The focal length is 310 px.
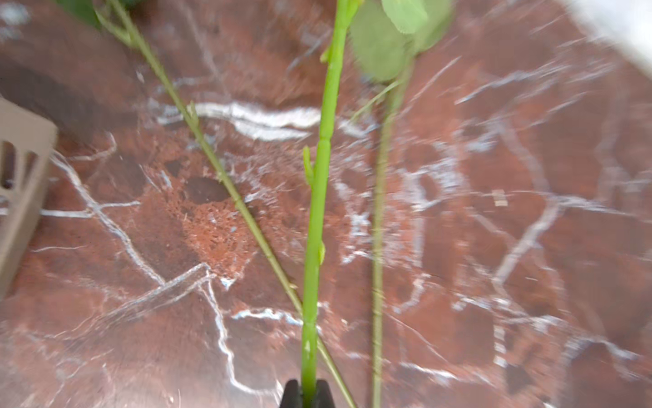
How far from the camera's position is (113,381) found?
0.508ft

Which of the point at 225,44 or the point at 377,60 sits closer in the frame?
the point at 225,44

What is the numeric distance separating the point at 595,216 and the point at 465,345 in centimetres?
15.1

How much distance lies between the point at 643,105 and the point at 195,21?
359mm

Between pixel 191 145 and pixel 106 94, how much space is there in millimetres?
49

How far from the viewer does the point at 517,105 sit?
0.793 ft

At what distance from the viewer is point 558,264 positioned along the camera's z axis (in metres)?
0.25

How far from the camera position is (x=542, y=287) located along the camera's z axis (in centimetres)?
24.2

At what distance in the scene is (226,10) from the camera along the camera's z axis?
0.18m

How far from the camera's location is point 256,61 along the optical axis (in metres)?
0.19

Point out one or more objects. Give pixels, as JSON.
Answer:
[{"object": "thin green rose stem", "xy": [321, 165]}]

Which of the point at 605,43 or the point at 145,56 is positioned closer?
the point at 145,56

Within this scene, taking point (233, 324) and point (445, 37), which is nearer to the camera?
point (233, 324)

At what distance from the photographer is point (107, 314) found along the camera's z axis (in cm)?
15.6

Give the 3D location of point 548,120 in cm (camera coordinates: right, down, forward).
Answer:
(17.0, -5.9, 25.0)

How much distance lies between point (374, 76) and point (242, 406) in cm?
20.9

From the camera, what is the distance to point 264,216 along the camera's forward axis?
18.3 cm

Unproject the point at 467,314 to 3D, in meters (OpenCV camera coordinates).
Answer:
(0.101, 0.075, 0.222)
